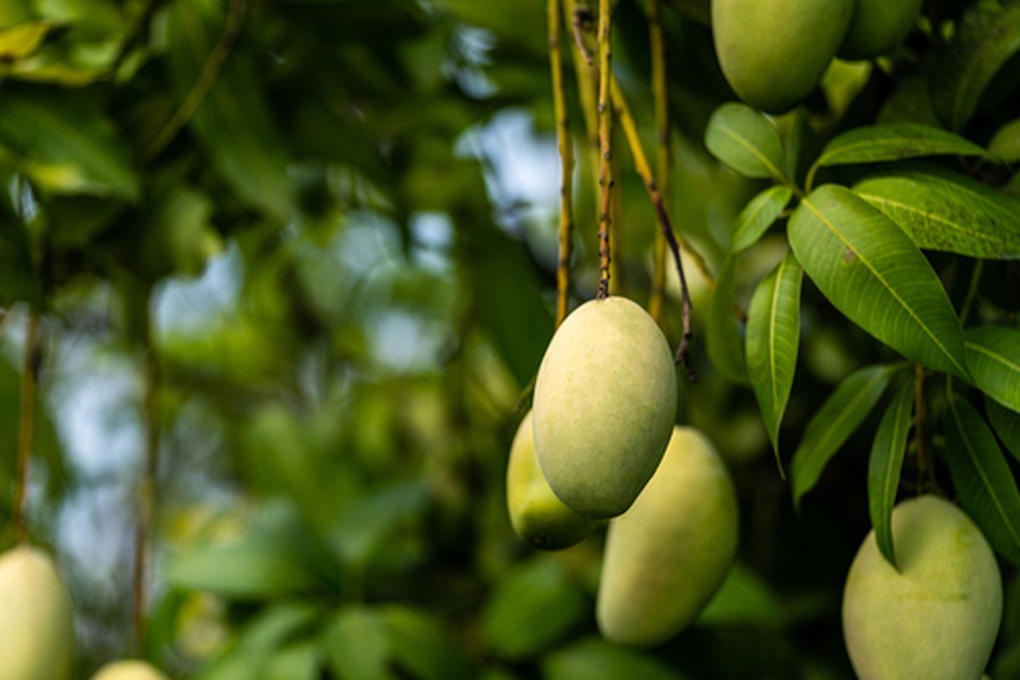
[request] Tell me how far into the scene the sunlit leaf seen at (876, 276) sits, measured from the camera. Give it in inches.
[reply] The sunlit leaf seen at (876, 276) sits about 30.3 in away.
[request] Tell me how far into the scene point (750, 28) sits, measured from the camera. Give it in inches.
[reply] Point (750, 28) sits about 32.4 in away.
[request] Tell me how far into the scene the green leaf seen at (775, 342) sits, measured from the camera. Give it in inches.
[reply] The green leaf seen at (775, 342) sits about 31.6 in away.
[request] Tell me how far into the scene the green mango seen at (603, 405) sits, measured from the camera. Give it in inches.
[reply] The green mango seen at (603, 405) sits about 28.7 in away.
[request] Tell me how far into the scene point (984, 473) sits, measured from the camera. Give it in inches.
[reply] Point (984, 473) sits about 32.2 in away.
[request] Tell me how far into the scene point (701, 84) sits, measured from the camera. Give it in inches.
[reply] Point (701, 84) sits about 43.0 in away.
